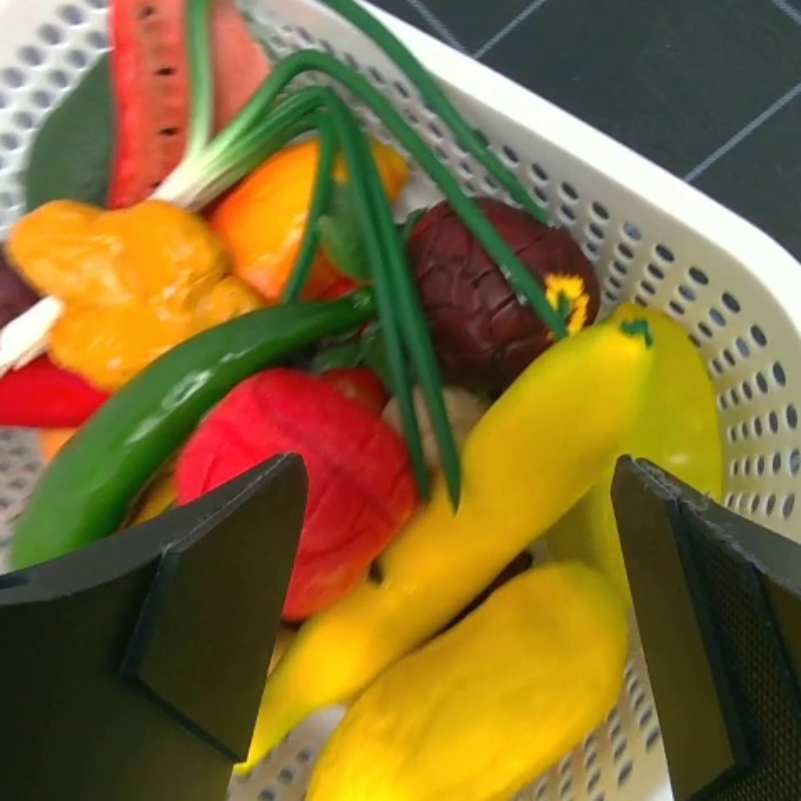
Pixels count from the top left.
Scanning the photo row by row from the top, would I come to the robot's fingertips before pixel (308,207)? No.
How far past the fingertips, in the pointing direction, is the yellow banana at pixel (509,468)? 0.009 m.
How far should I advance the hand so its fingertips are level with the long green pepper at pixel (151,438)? 0.035 m.
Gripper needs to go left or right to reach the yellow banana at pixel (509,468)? Right.
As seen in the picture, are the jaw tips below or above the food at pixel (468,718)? Above.
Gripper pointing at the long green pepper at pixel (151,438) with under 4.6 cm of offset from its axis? No.
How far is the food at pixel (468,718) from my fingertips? 0.066 m.
